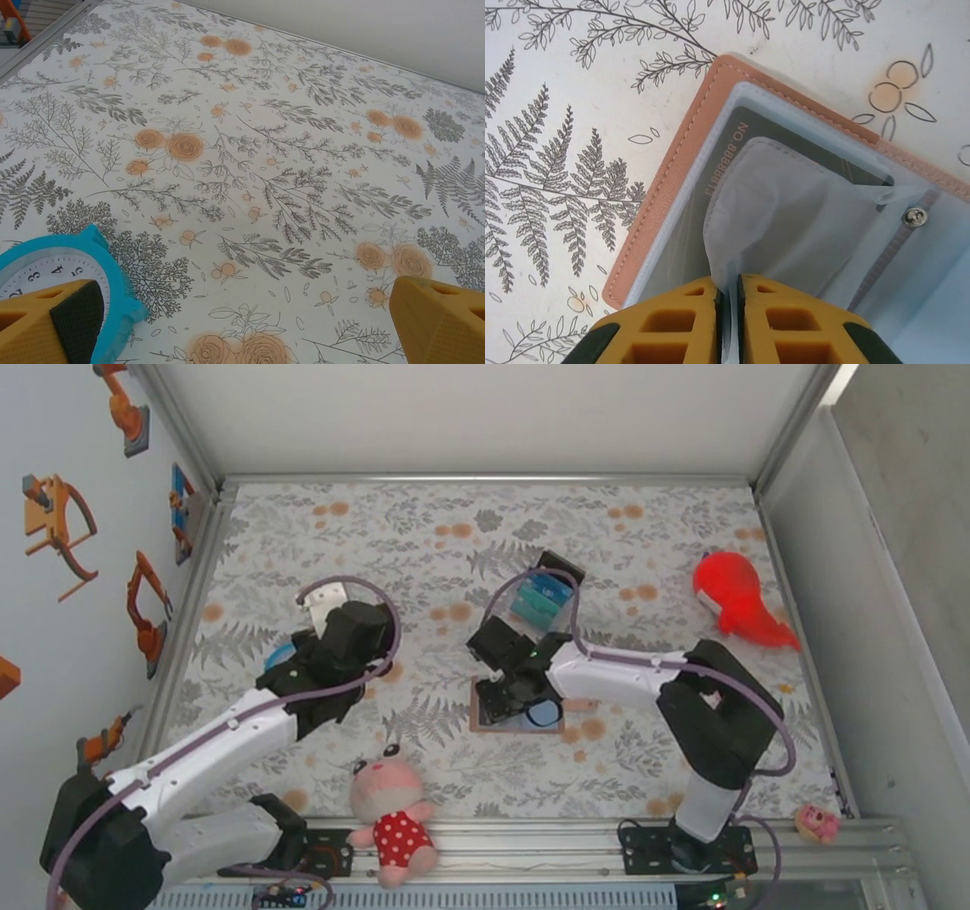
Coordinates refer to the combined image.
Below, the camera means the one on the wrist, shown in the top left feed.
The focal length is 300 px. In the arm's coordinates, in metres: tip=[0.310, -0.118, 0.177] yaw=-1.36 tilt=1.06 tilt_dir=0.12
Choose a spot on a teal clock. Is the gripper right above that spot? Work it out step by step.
Teal clock: at (57, 273)
Spot straight below the gripper: (211, 351)
Error right in the image ~ -0.120 m
Error up in the image ~ 0.046 m
Image right, in the arm's axes = (cos(yaw), sin(yaw)) = (cos(-1.36), sin(-1.36)) = (0.209, -0.978)
Image up, in the arm's axes = (-sin(yaw), cos(yaw)) = (0.978, 0.209)
Move = error right * image right + error up * image up = -0.120 * (0.209, -0.978) + 0.046 * (0.978, 0.209) = (0.020, 0.127) m
Goal = tip + move = (0.310, -0.118) + (0.020, 0.127) = (0.330, 0.009) m
Distance to move = sqrt(0.020**2 + 0.127**2) = 0.129 m
Lined up (within 0.02 m)? 0.129 >= 0.02, so no
